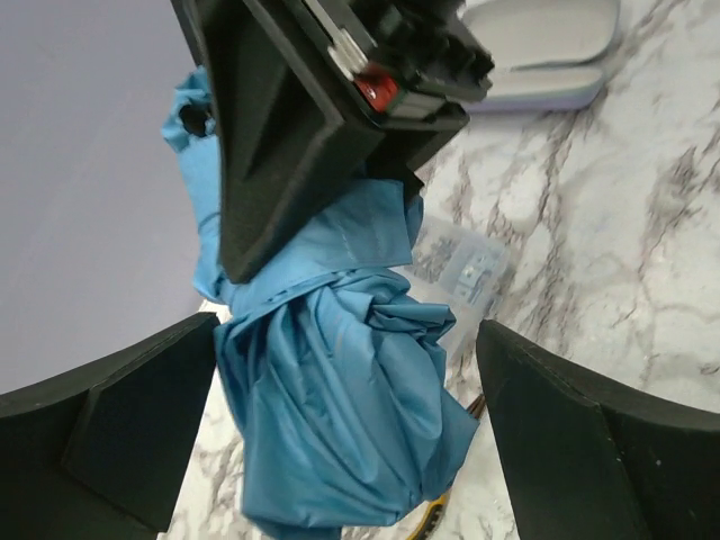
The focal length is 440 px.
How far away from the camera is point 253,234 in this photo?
5.22 inches

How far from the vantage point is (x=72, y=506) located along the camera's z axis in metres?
0.077

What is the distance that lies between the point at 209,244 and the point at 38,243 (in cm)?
47.0

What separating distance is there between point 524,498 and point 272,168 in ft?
0.354

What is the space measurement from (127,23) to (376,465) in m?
0.569

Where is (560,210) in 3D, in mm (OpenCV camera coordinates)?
(201, -66, 447)

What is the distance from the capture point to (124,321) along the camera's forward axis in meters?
0.615

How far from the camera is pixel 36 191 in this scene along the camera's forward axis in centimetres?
48.5

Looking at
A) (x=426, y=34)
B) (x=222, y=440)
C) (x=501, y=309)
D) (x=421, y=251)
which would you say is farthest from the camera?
(x=222, y=440)

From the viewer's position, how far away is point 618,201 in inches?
16.56

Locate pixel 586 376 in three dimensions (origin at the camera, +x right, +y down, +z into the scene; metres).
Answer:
(0.048, 0.022, 0.094)

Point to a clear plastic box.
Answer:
[467, 270]

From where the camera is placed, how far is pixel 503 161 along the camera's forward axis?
0.500 metres

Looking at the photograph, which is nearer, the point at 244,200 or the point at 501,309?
the point at 244,200

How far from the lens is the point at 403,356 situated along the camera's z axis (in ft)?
0.396

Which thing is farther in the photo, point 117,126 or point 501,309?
point 117,126

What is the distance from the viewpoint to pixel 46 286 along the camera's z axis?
528 millimetres
